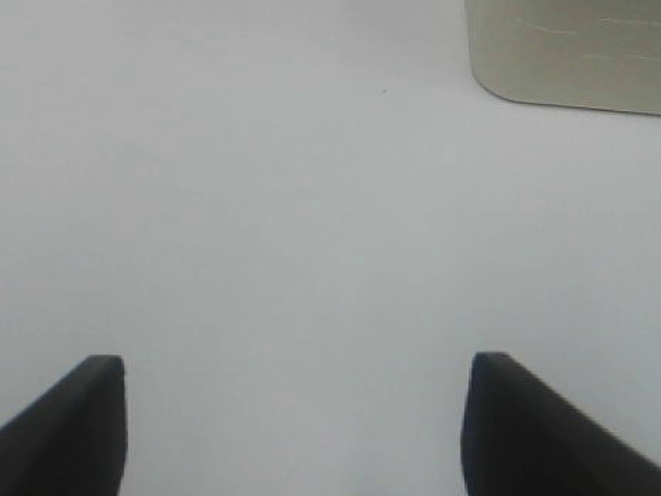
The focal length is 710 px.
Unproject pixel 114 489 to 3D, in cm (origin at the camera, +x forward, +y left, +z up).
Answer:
(11.0, 3.3, -3.7)

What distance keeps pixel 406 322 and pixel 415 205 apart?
0.252ft

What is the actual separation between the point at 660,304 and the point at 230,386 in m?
0.230

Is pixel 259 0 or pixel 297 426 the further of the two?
pixel 259 0

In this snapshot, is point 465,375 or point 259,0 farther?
point 259,0

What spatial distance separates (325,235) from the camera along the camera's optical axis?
0.400 m

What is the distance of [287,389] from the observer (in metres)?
0.349

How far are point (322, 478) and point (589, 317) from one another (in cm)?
16.4

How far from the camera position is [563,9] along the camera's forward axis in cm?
39.3

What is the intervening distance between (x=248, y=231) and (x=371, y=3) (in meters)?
0.217

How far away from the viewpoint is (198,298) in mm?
373

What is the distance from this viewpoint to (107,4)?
19.53 inches

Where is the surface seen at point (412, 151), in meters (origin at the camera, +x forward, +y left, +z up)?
(0.439, -0.050, 0.059)

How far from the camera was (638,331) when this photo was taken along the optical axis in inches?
15.00

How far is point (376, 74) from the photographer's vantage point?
1.555 feet

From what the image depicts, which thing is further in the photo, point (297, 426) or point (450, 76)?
point (450, 76)

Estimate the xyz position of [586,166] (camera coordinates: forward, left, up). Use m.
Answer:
(0.441, -0.155, 0.050)

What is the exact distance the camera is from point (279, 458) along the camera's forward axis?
0.331 metres

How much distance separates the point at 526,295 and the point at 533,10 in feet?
0.517

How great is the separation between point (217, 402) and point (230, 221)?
10.6 cm

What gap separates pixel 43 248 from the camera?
0.383 meters
